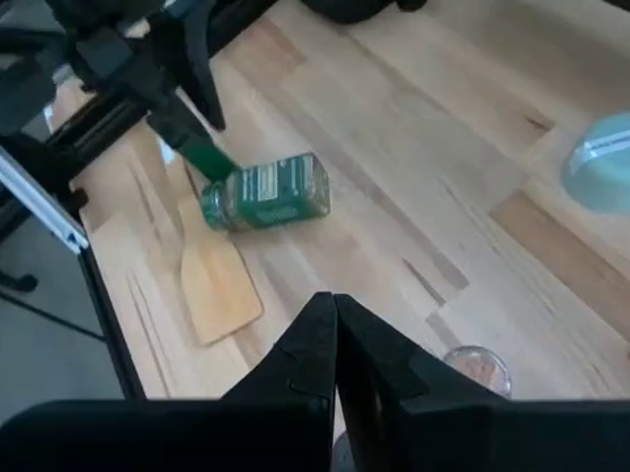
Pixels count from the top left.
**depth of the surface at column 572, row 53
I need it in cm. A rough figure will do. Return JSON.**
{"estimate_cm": 35}

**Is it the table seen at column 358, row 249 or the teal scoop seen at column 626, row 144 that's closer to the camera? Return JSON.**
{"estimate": "teal scoop"}

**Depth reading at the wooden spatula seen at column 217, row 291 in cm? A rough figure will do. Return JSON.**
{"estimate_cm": 38}

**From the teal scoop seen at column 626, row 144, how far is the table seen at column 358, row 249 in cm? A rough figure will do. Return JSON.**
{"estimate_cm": 19}

